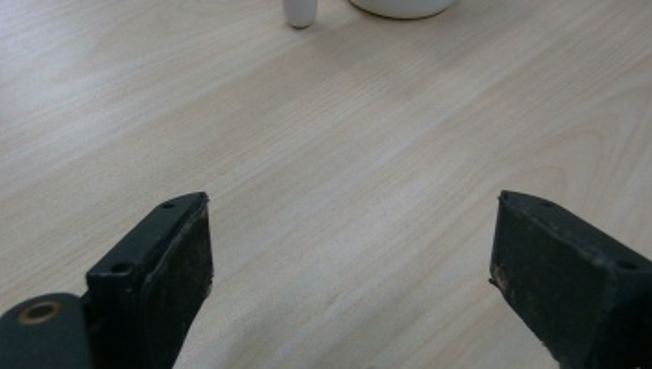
Input: Does the camera see the point at 394,344 from a shorter distance than the point at 562,255? Yes or no?
Output: no
Input: what depth is the point at 612,15 at
Reply in plain English.
Output: The camera's distance to the point at 612,15 comes out to 22.7cm.
Input: Depth-wise, the point at 634,333 or the point at 231,325: which comes first? Reply in plain English.
Output: Out of the point at 634,333 and the point at 231,325, closest to the camera is the point at 634,333.
Input: I want to know how far the point at 305,82 is from the camera. Reply in plain English.
Output: The scene depth at the point at 305,82 is 18.8cm.
